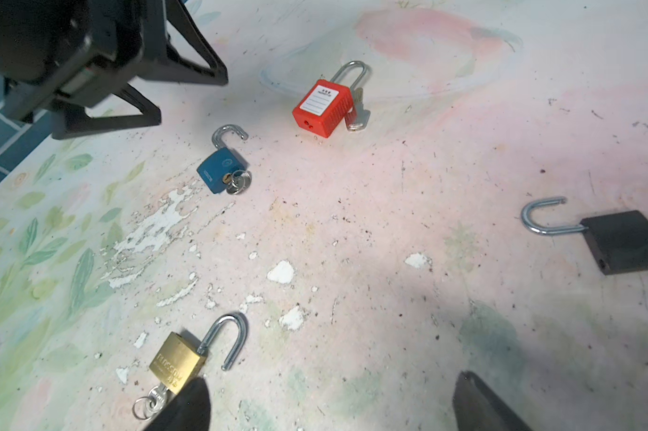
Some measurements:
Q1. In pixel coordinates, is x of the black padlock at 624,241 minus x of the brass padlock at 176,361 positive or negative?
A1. positive

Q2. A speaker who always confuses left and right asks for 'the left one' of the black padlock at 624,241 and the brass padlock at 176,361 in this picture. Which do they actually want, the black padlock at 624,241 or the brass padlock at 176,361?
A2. the black padlock

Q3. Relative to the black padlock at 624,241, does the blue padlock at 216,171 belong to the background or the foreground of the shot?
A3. the background

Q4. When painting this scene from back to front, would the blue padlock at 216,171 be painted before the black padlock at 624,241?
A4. yes

